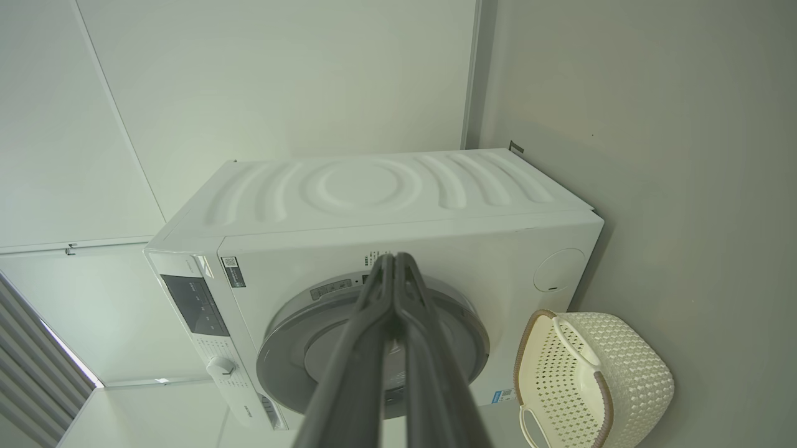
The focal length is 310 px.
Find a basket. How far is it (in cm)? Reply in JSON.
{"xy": [571, 403], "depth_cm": 66.0}
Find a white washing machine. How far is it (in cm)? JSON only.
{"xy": [264, 252], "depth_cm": 49.2}
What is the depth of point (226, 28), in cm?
84.0
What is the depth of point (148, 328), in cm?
123.1
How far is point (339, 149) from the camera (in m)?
1.05
